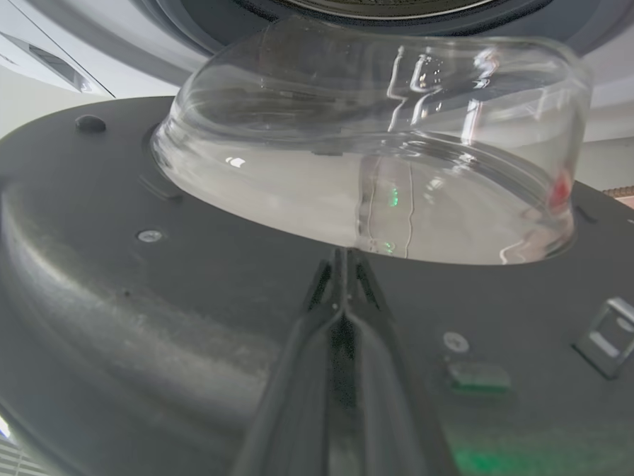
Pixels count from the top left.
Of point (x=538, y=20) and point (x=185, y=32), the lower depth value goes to point (x=538, y=20).
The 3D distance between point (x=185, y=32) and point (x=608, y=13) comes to 306 mm.
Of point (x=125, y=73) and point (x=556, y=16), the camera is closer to point (x=556, y=16).
